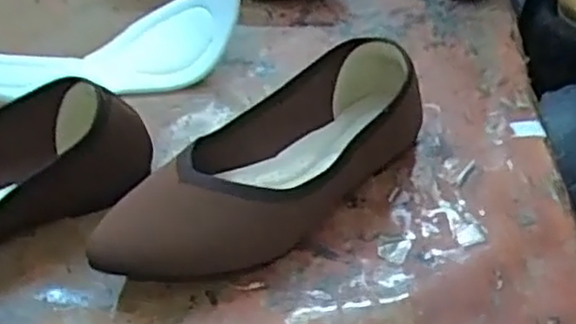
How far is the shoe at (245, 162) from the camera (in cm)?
42.7
